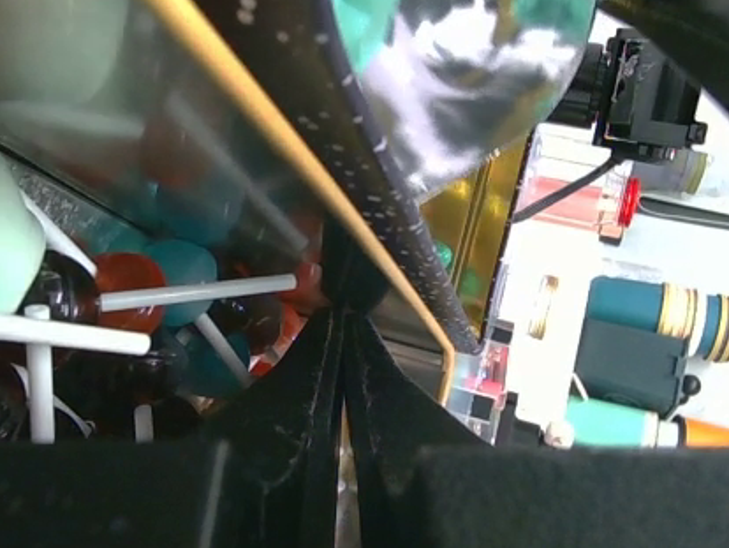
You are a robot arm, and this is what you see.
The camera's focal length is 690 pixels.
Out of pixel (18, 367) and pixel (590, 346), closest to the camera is pixel (18, 367).
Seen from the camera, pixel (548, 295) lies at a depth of 33.6 inches.
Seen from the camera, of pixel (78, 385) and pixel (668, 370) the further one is pixel (668, 370).
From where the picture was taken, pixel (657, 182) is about 120.4 inches away.
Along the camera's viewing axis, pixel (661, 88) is 17.5 inches out.
